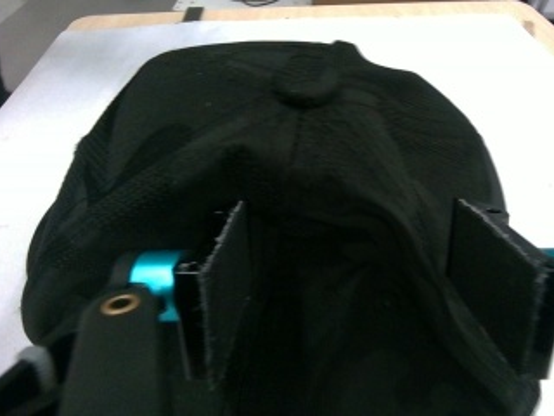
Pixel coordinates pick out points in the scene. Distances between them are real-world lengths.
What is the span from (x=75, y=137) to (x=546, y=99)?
1.256 ft

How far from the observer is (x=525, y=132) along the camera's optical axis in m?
0.270

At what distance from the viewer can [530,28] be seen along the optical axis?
1.376ft

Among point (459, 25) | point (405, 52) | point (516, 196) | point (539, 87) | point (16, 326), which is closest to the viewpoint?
point (16, 326)

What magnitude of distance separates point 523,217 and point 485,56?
8.55 inches

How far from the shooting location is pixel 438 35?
15.43 inches

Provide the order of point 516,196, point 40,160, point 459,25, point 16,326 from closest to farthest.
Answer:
point 16,326
point 516,196
point 40,160
point 459,25

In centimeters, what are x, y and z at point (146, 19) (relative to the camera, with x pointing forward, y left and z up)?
(45.4, 15.2, 22.0)

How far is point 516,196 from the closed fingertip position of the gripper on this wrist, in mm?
178

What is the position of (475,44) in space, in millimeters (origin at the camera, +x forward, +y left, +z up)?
(373, -206, 171)

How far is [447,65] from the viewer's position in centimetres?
34.6

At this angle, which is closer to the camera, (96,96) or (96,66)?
(96,96)

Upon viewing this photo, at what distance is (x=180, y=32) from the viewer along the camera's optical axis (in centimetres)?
42.3

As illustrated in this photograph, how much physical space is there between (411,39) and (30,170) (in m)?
0.367

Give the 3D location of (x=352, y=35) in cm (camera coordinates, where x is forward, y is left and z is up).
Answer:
(39.9, -8.2, 18.6)

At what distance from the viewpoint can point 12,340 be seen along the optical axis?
19.0 cm

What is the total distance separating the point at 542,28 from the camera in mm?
416

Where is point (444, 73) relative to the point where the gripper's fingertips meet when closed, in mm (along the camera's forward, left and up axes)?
(225, -136, 131)

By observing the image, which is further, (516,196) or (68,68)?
(68,68)

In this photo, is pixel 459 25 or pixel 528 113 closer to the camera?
pixel 528 113

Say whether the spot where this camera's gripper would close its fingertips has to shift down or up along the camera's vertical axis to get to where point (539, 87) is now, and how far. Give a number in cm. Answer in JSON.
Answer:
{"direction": "up", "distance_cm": 11.3}

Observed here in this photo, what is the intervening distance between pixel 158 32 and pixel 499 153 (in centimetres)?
37.1

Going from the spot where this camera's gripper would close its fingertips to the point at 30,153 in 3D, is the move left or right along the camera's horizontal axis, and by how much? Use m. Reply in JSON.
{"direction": "left", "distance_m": 0.198}

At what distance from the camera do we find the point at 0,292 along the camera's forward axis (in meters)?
0.210

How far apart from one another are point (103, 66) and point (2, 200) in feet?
0.581

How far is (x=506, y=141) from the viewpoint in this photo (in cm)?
26.4

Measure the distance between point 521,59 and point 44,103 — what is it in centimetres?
43.9
